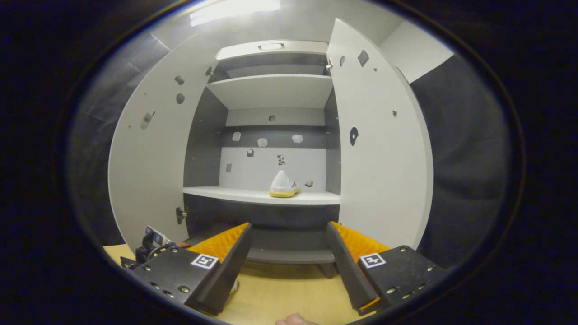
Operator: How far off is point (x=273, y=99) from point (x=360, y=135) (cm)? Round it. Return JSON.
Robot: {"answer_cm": 49}
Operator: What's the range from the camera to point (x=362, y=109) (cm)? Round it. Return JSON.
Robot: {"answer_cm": 23}
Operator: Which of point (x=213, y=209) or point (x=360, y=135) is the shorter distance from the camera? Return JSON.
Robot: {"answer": "point (x=360, y=135)"}
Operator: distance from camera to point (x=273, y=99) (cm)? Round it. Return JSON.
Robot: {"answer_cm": 60}
